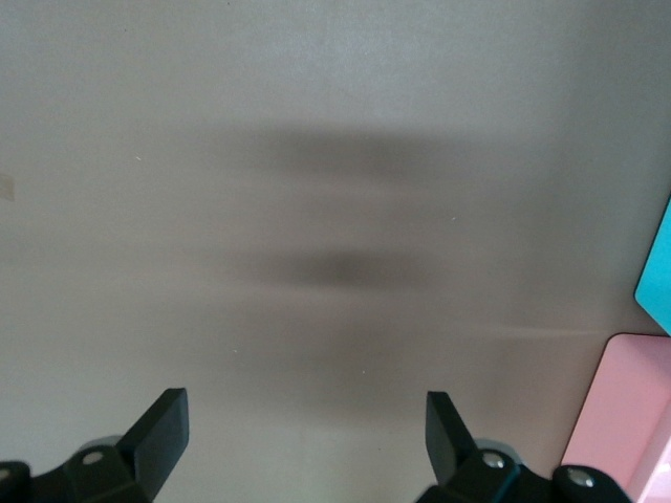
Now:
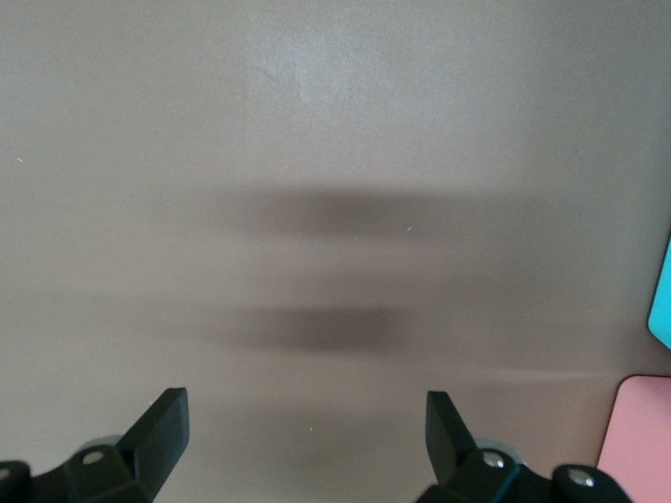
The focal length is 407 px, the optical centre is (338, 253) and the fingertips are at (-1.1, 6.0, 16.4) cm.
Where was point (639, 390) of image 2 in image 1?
[624, 347]
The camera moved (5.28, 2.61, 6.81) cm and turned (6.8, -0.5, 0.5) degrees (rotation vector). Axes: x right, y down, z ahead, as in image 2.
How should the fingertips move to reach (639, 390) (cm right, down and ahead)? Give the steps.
In image 1: (624, 347)
Lens distortion: small
Without the rotation = (624, 347) rotated by (-6.8, 0.5, -0.5) degrees = (641, 398)
Parallax in y = 398 - 390 = 8 px, too small to triangulate
Depth by eye ≈ 27.4 cm
Right of the camera ≈ 20.5 cm
Down from the camera ≈ 9.4 cm
Offset = (right, down, depth) - fingertips = (20.5, 9.4, 27.4) - (-1.1, 6.0, 16.4) = (21.6, 3.4, 11.0) cm
Is that point where the fingertips would close? no
